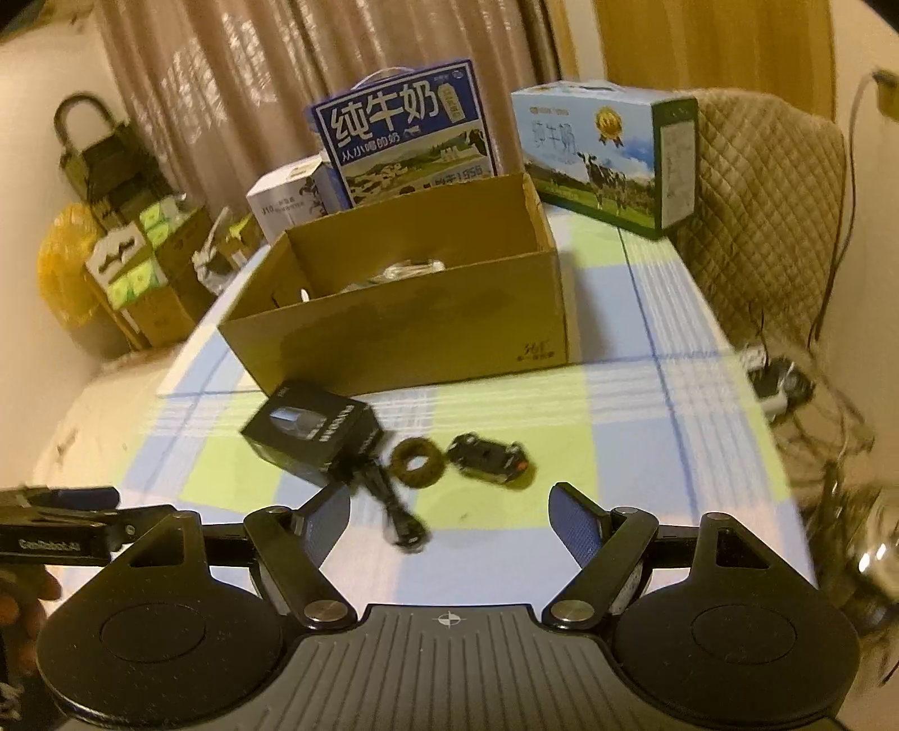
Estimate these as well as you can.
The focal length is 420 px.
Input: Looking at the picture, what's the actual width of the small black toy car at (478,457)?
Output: 3.1 centimetres
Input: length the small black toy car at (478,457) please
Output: 6.7 centimetres
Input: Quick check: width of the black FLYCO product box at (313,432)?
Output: 8.5 centimetres
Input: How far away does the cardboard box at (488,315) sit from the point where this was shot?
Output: 36.2 centimetres
